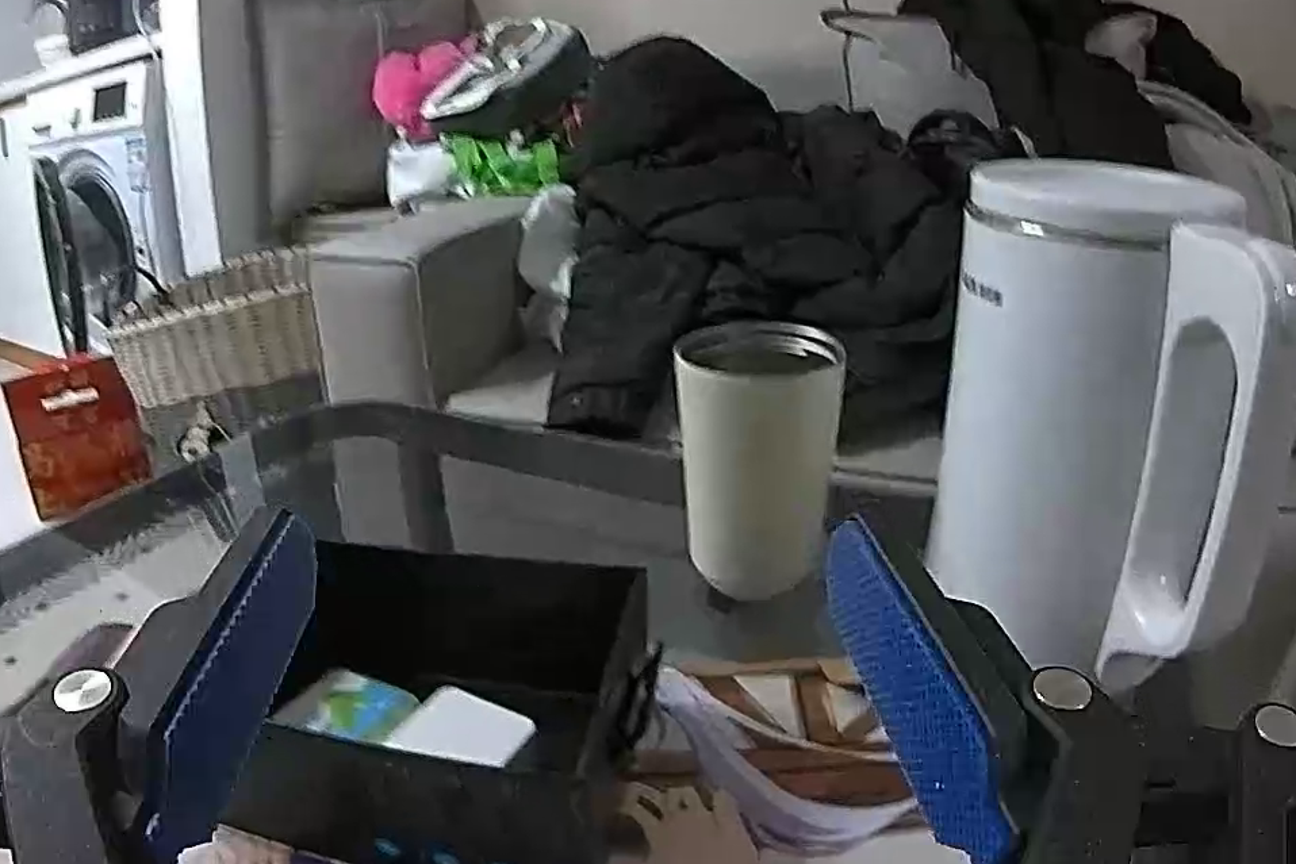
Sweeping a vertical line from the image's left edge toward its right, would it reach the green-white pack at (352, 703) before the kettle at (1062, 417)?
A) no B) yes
B
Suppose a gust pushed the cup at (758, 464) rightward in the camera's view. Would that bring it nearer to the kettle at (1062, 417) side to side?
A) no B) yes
B
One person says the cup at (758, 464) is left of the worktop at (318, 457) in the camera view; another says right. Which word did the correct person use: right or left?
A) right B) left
A
